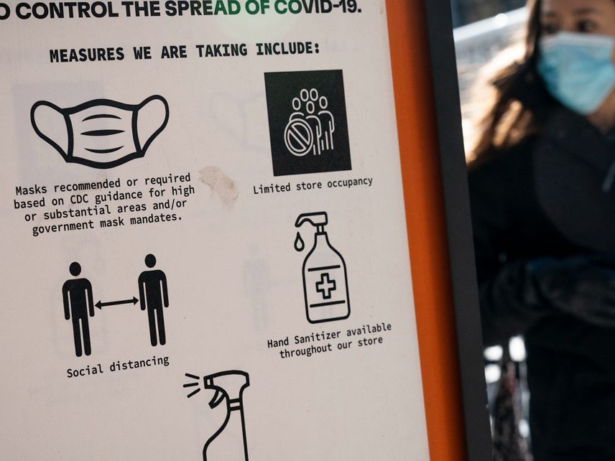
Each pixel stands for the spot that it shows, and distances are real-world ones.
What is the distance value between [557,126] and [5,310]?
5.74 feet

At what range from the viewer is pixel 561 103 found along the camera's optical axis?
2538mm

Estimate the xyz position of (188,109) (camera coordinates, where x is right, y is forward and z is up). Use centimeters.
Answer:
(-17, 128, 18)

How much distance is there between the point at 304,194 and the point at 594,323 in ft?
3.87

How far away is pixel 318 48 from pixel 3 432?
72 centimetres

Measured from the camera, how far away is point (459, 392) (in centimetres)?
142

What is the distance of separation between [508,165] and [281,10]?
4.07 ft

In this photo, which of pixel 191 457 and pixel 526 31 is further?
pixel 526 31

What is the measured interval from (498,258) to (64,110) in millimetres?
1518

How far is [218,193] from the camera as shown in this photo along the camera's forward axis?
1293 millimetres

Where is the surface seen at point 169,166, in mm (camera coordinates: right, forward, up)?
(-198, 1267, 91)

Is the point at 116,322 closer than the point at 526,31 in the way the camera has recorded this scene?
Yes

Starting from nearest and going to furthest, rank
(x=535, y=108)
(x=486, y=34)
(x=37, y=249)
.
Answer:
(x=37, y=249) → (x=535, y=108) → (x=486, y=34)

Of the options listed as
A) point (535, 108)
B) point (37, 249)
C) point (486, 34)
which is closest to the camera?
point (37, 249)

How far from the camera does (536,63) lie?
2.55m

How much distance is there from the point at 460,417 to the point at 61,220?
70 cm

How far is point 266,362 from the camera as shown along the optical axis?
1315 millimetres

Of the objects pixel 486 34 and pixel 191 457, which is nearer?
pixel 191 457

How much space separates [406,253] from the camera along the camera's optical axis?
1400 mm

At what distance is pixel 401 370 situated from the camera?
1.39 metres

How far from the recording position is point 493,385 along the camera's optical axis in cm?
581

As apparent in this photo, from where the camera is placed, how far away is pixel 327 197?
1.36 m

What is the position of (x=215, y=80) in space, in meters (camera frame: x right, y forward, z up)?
(-0.13, 1.30, 0.22)
